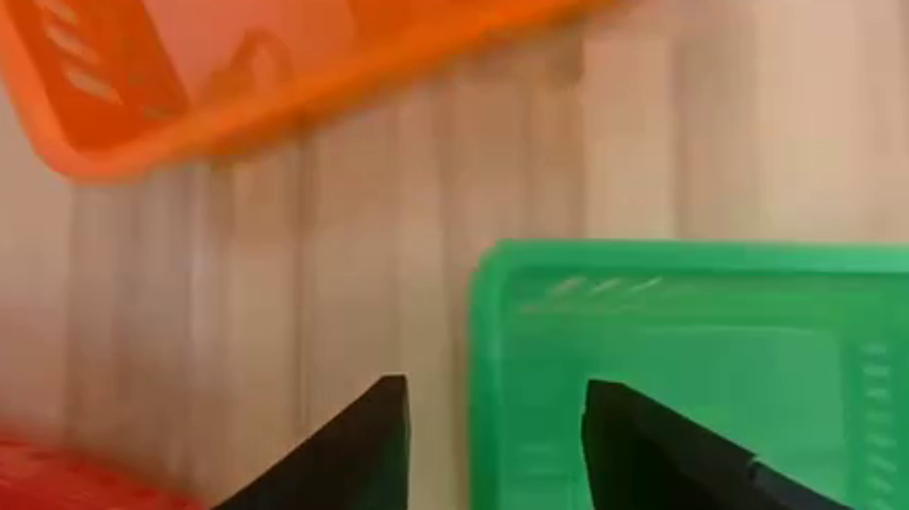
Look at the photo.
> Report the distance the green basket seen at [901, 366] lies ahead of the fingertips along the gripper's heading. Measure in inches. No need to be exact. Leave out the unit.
1
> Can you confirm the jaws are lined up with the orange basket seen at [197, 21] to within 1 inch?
no
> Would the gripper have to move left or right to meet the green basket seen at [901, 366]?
right
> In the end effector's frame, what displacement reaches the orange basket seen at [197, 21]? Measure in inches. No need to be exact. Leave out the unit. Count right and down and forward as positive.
[-3, -2, 2]
